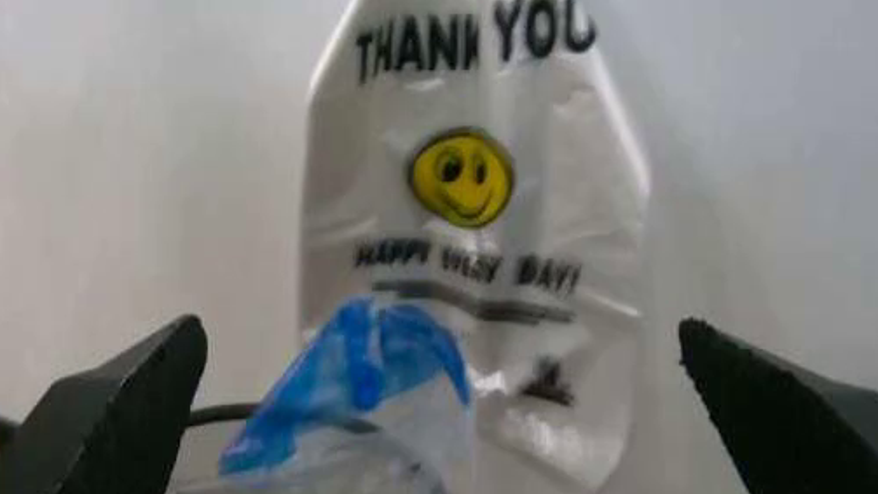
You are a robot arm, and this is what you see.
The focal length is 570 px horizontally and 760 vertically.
[INFO] the yellow smiley near [461, 173] grasp width: 9 centimeters
